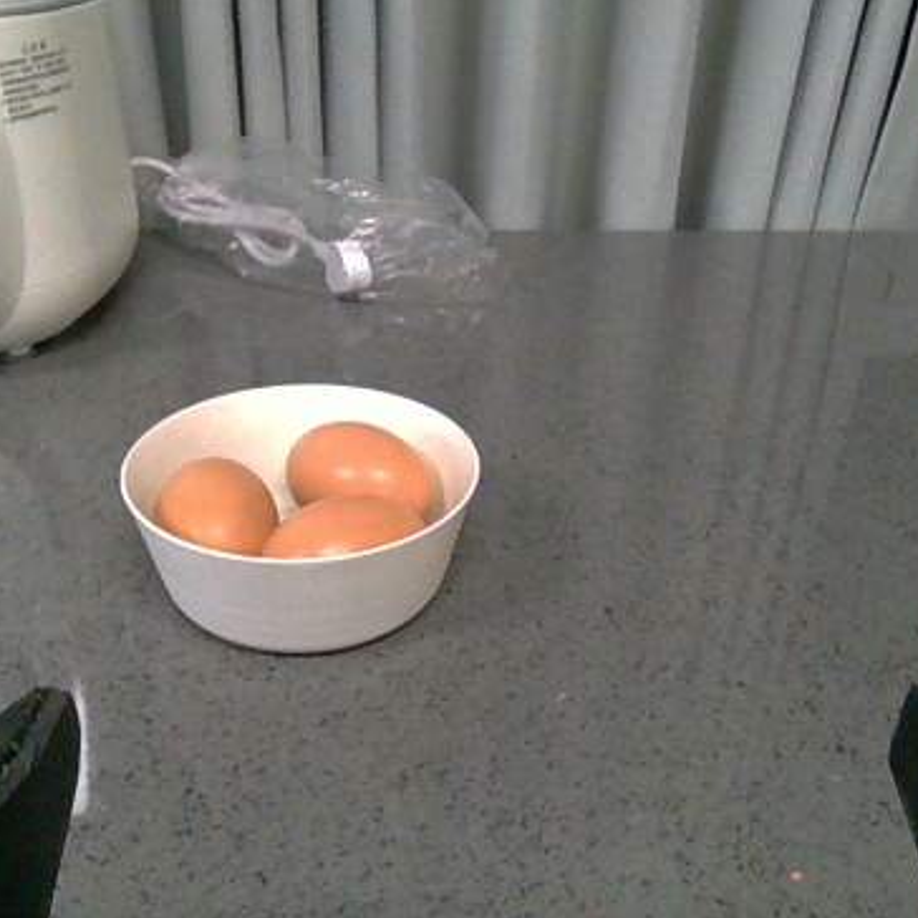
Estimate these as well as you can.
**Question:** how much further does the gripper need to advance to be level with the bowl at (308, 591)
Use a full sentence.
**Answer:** In the gripper's forward direction, the gap from the tips to the bowl at (308, 591) measures 16.5 cm.

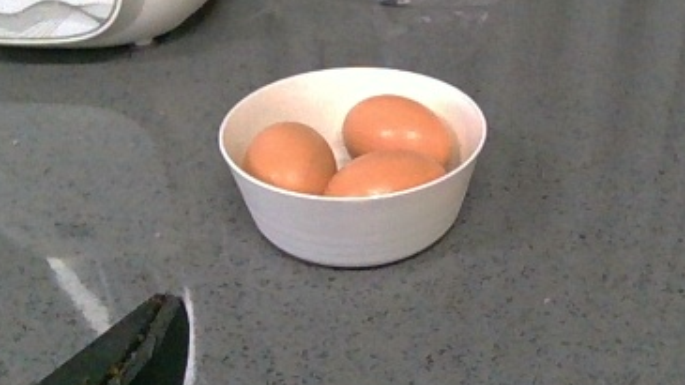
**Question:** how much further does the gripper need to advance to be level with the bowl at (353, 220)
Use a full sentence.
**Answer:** In the gripper's forward direction, the gap from the tips to the bowl at (353, 220) measures 16.4 cm.

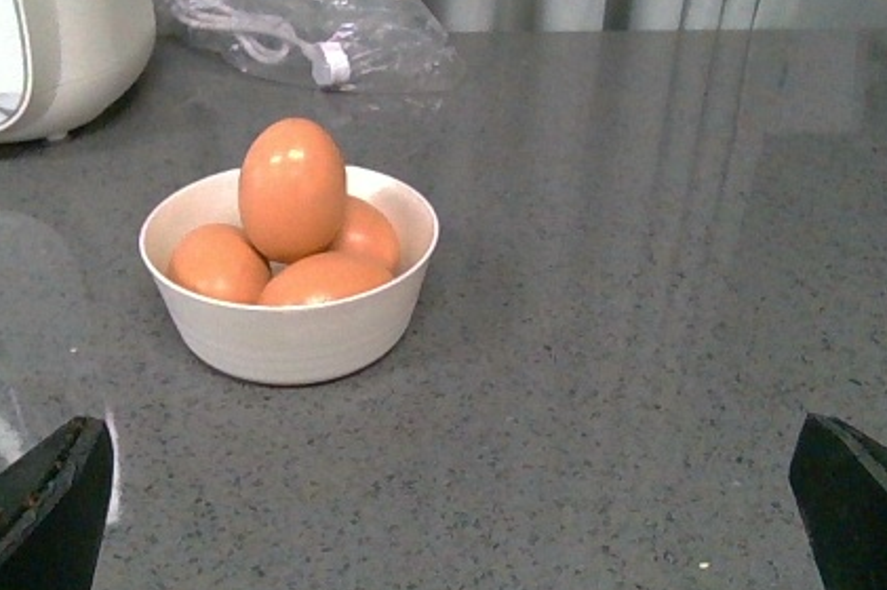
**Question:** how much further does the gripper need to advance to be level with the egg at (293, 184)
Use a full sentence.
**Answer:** In the gripper's forward direction, the gap from the tips to the egg at (293, 184) measures 21.3 cm.

